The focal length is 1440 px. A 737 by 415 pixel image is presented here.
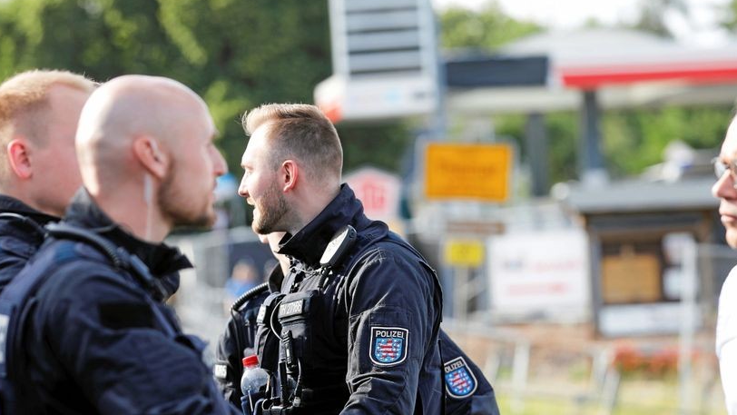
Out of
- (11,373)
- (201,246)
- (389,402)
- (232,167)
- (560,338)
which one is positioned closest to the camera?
(11,373)

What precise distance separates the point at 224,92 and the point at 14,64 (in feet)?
21.7

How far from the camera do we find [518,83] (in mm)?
33225

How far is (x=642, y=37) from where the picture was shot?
44.9 metres

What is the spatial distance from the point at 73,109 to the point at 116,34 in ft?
132

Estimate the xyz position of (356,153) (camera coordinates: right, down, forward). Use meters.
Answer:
(-0.36, -1.57, 42.33)

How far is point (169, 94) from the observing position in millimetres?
2810

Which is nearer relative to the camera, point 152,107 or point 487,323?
point 152,107

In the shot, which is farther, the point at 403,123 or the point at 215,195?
the point at 403,123

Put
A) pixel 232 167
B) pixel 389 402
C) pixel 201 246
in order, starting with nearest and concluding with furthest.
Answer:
pixel 389 402
pixel 201 246
pixel 232 167

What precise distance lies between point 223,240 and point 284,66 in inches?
552

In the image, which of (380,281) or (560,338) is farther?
(560,338)

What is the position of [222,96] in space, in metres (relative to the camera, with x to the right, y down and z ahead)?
(-4.11, -3.13, 40.88)

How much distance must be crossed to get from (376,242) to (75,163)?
0.96m

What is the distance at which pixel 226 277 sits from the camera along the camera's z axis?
28326 mm

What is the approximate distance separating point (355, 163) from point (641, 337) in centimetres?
1884

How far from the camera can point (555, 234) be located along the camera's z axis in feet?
84.7

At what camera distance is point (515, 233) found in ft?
85.5

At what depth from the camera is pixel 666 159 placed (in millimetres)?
62473

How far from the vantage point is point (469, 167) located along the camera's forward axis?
1664 centimetres

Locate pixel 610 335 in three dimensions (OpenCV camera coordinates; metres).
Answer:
(4.09, 2.16, 24.34)

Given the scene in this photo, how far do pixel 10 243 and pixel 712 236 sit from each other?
23409mm

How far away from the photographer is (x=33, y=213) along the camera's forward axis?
371 centimetres
